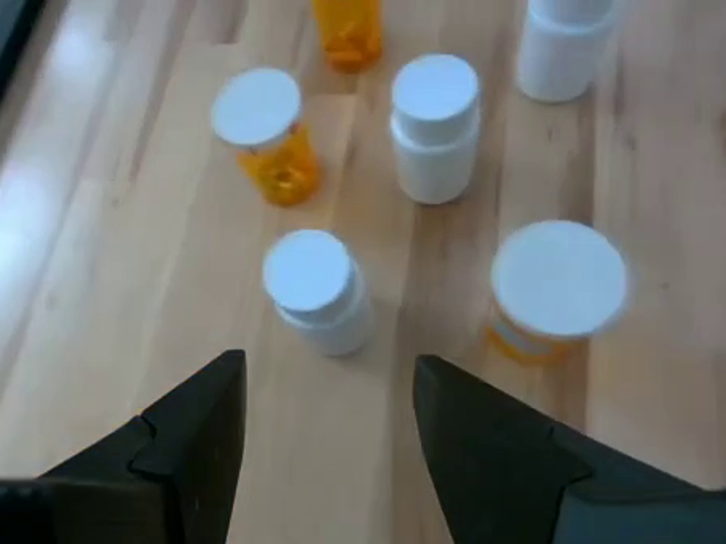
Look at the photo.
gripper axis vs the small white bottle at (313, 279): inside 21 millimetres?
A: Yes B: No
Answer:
A
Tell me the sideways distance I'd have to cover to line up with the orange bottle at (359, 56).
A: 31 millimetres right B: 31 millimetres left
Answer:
A
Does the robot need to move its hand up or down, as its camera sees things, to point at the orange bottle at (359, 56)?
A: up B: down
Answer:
A
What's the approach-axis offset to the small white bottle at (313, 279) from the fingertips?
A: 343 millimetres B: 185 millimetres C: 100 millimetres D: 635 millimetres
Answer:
C
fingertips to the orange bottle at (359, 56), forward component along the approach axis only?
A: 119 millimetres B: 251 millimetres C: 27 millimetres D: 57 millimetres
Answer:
B
